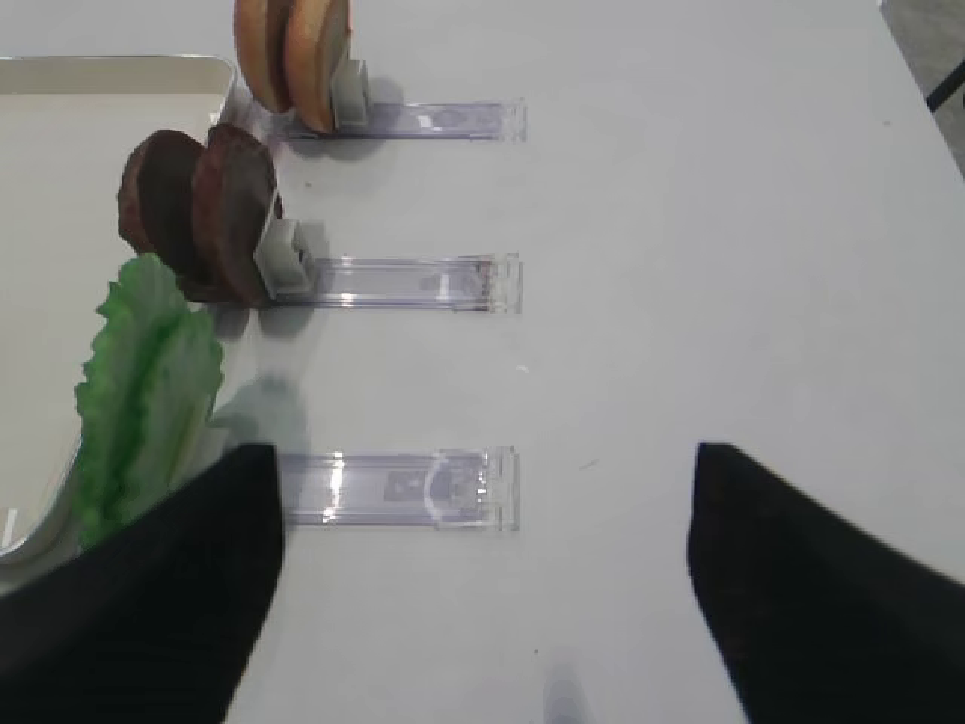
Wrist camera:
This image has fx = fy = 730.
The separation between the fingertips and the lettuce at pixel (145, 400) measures 18.7 cm.
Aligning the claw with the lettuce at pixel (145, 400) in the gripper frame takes 12.1 cm left and 5.0 cm down.
